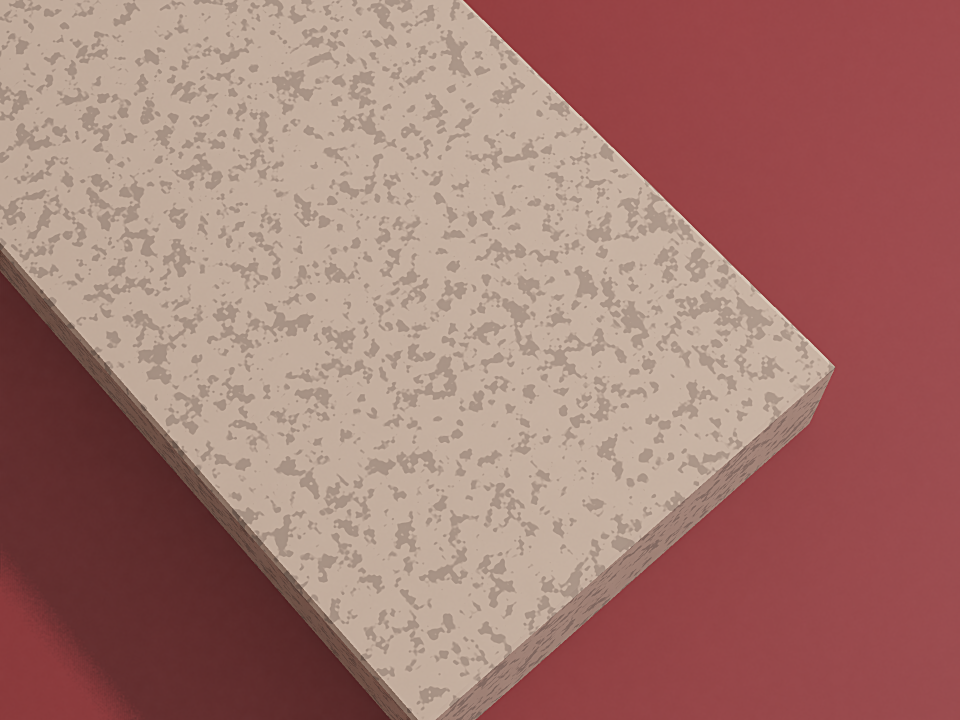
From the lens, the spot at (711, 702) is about 367 mm away.
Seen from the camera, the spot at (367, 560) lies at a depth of 342 mm.
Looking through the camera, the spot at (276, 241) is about 364 mm away.
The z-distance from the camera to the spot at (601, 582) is 350 mm.
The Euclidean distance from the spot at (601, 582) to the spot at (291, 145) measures 100 mm.
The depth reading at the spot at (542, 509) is 345 mm.
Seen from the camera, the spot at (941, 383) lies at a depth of 388 mm.
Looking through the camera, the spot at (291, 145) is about 370 mm away.
